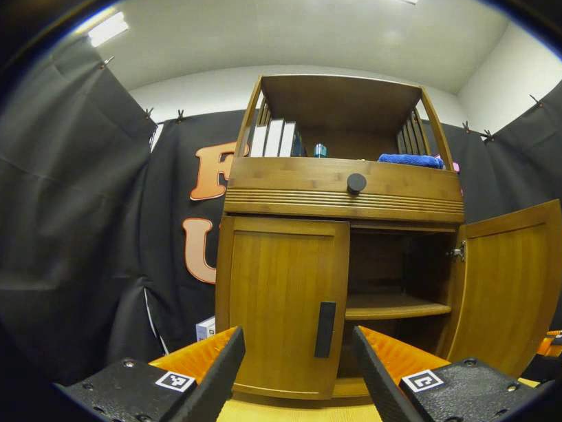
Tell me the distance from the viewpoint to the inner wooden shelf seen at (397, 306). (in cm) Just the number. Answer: 44.2
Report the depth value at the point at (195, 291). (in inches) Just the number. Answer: 35.4
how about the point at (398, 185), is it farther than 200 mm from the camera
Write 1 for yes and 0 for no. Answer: 1
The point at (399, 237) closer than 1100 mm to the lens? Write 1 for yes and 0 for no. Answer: 1
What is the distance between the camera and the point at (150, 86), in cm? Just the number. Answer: 184.8
